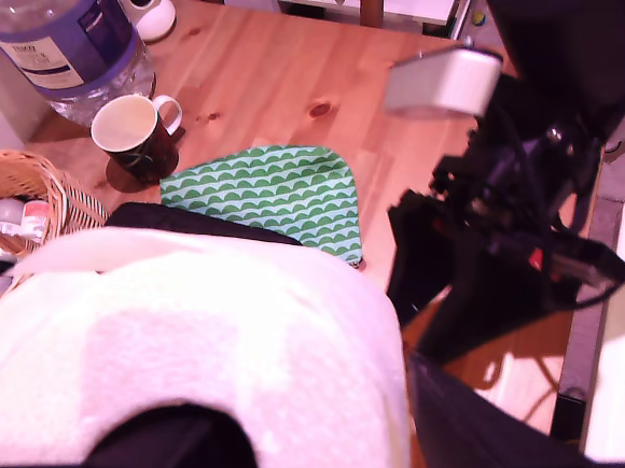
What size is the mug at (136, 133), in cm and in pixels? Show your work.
Physical span ≈ 9.9 cm
Opposite edges: (136, 95), (136, 178)
Apparent span = 178 - 95 = 83 px
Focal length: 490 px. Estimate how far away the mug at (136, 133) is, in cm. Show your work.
Depth = focal length * physical span / apparent span = 490 * 9.9 / 83 = 58.4 cm
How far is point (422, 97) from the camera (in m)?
0.217
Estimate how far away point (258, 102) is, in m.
0.665
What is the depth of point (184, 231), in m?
0.521
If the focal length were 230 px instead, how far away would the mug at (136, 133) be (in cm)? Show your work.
Depth = focal length * physical span / apparent span = 230 * 9.9 / 83 = 27.4 cm
